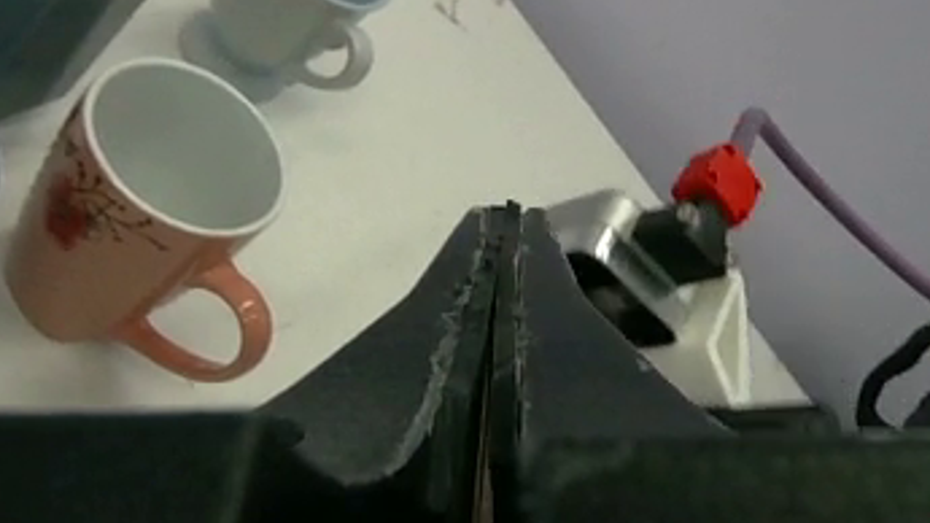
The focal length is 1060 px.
Q1. Can you tell me whether moving the gripper 300 mm forward would leave its fingertips short of the salmon-pink mug seen at column 111, row 198? (Y/N)
A1. N

Q2. Is the salmon-pink mug seen at column 111, row 198 situated to the left of the gripper? (Y/N)
A2. Y

